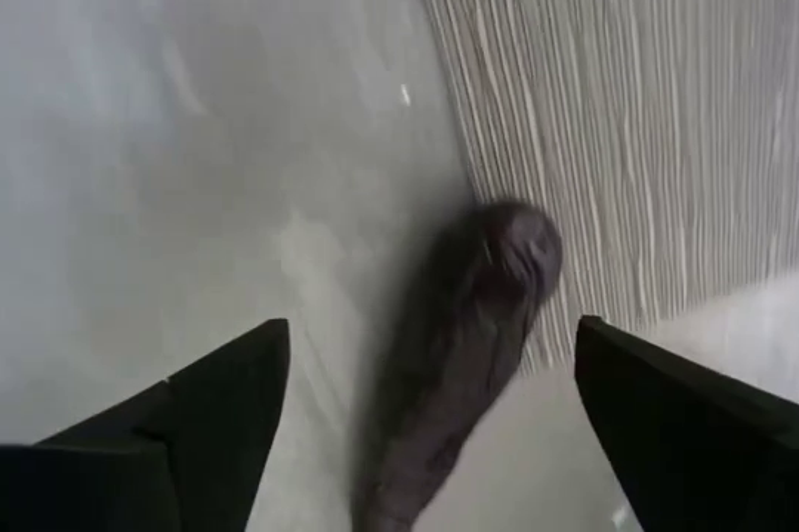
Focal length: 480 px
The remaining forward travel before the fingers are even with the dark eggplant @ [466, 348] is 3.0 centimetres.
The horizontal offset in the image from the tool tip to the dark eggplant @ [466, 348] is 1.0 centimetres right.
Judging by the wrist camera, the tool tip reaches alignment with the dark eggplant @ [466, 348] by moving down.
